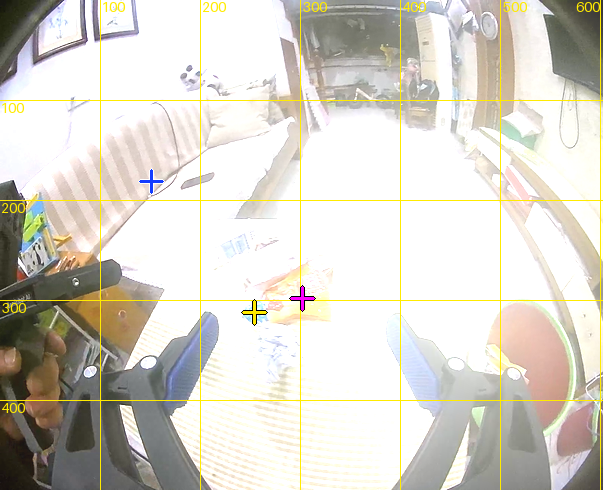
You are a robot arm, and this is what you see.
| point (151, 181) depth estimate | 97.6 cm |
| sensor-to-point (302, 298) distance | 31.4 cm |
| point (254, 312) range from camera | 28.8 cm |
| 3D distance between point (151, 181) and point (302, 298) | 111.7 cm |
